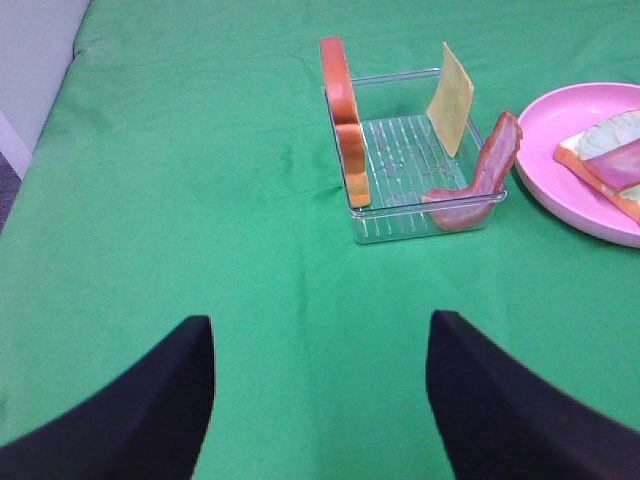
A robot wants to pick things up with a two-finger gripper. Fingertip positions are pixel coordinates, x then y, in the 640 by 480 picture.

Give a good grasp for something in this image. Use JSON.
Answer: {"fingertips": [[420, 140], [527, 148]]}

